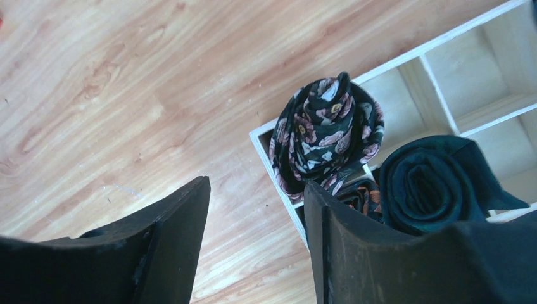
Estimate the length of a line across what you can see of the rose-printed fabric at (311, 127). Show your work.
Real span ≈ 6.6 cm
Edges: (288, 102), (353, 172)
Span in the image = sqrt((353 - 288)^2 + (172 - 102)^2) = 96 px
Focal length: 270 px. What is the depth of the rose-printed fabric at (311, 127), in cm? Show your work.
Distance = focal length * real span / span in the image = 270 * 6.6 / 96 = 18.6 cm
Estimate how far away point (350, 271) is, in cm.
6.6
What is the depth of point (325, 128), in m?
0.178
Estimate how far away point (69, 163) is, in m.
0.346
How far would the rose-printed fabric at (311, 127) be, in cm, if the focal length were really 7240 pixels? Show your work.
Distance = focal length * real span / span in the image = 7240 * 6.6 / 96 = 497.8 cm
